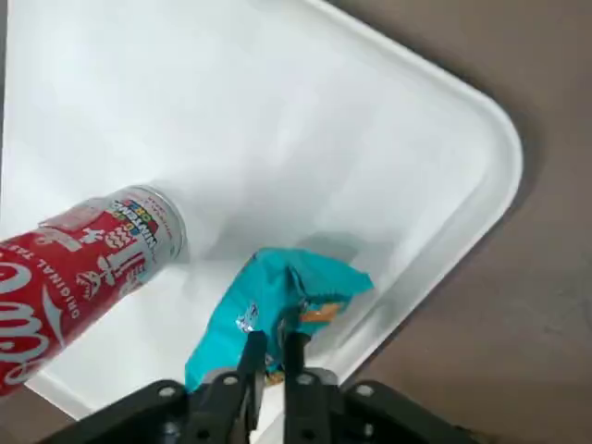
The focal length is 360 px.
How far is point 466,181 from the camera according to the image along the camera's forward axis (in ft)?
0.503

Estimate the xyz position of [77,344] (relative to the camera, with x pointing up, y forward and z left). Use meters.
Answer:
(-0.099, 0.292, 0.181)

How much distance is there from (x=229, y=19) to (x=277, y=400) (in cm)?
22.6

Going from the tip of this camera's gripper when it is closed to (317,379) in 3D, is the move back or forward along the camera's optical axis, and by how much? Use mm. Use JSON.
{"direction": "back", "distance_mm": 48}

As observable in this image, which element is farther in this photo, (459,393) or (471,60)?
(459,393)

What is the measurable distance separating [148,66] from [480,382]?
238 millimetres

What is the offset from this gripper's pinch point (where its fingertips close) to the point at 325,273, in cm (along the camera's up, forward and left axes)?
(3.3, 0.2, -2.1)

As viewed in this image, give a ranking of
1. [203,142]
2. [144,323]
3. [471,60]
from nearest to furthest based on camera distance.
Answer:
[471,60] → [203,142] → [144,323]

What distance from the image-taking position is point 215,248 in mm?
209

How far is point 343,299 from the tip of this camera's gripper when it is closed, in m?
0.036

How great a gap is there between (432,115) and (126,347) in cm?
26.5

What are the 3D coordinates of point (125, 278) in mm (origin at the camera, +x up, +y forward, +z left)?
(-25, 164, 79)

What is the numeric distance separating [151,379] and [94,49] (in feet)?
0.764

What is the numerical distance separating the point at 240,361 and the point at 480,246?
0.116 m

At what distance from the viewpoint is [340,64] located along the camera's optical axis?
0.496 ft

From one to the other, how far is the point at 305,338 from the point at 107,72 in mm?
168

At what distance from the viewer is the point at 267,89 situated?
0.164 m

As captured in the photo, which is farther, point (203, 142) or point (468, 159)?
point (203, 142)

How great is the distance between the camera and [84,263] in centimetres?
14.5

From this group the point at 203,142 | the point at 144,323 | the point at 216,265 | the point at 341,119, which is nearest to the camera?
the point at 341,119

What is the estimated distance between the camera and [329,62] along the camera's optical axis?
0.499 ft

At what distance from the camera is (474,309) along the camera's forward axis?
0.174 meters

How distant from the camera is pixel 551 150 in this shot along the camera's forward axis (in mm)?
139

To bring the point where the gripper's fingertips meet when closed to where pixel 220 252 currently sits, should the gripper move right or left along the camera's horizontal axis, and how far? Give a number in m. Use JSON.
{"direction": "left", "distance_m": 0.036}

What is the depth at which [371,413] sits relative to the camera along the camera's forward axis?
0.309ft

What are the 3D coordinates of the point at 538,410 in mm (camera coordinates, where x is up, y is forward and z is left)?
(-97, 185, -125)

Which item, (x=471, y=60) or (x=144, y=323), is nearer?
(x=471, y=60)
